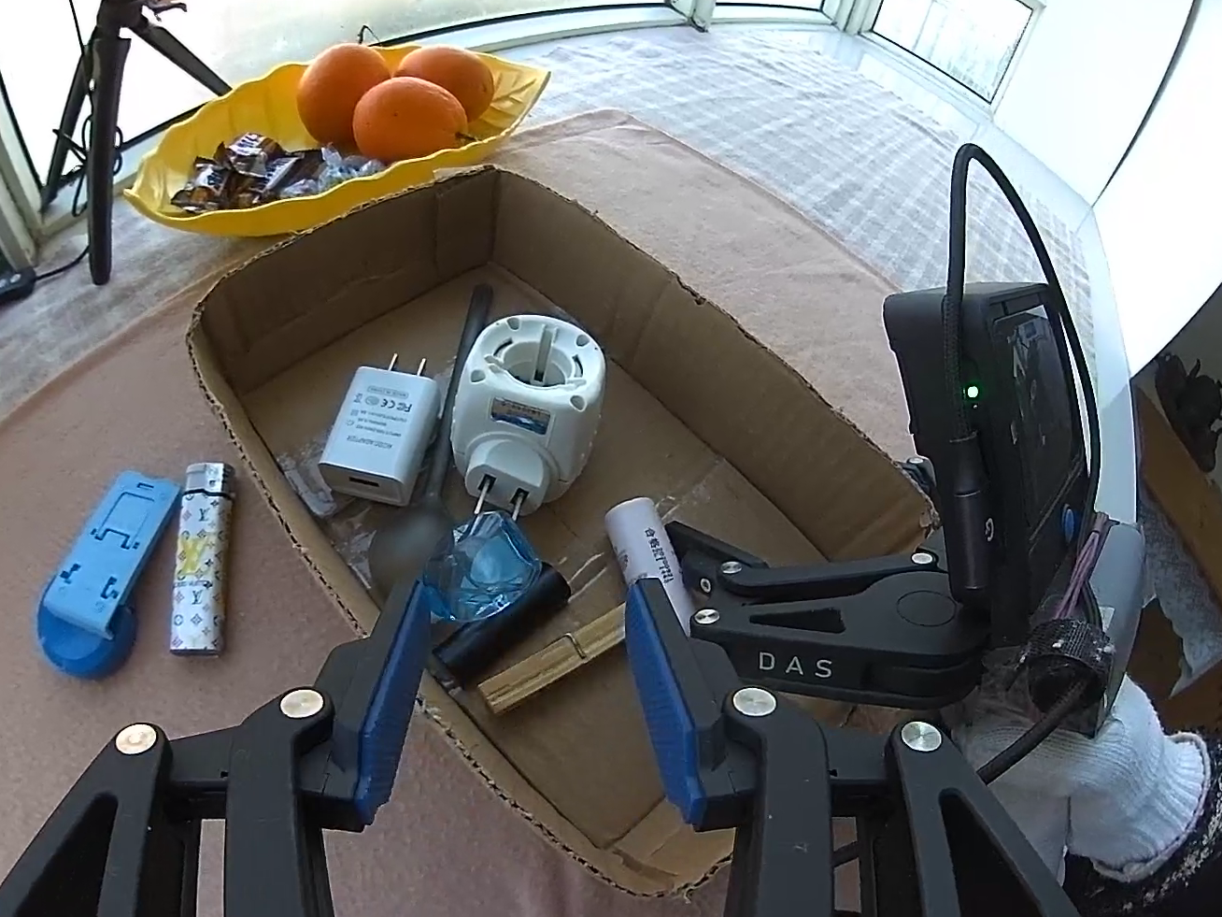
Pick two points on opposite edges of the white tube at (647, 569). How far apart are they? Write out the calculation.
Actual size ≈ 2.0 cm
Edge pixels: (624, 579), (676, 558)
Size in pixels = √((676 − 624)² + (579 − 558)²) = 56 px
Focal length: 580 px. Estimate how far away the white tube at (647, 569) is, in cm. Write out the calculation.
Depth = focal length × actual size / size in pixels = 580 × 2.0 / 56 = 20.7 cm
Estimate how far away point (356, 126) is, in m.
0.314
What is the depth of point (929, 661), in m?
0.106
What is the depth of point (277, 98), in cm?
35.3
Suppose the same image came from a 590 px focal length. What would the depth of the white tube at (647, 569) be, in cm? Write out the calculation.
Depth = focal length × actual size / size in pixels = 590 × 2.0 / 56 = 21.1 cm
